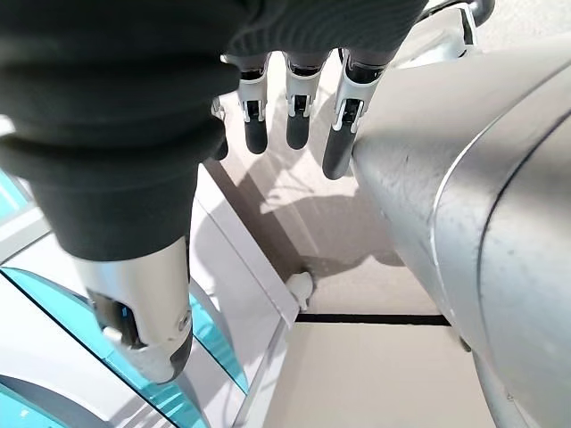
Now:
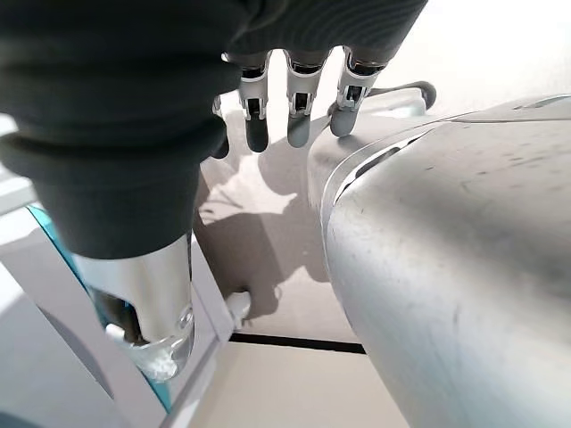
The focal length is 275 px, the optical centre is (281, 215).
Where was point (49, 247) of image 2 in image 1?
hidden
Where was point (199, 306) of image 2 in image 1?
[259, 290]
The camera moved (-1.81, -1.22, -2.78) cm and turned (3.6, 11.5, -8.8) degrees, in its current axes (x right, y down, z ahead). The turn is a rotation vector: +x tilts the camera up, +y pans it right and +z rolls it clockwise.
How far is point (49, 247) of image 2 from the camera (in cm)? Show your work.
Same point in image 1: hidden, so can't triangulate
Estimated depth ≈ 41.1 cm
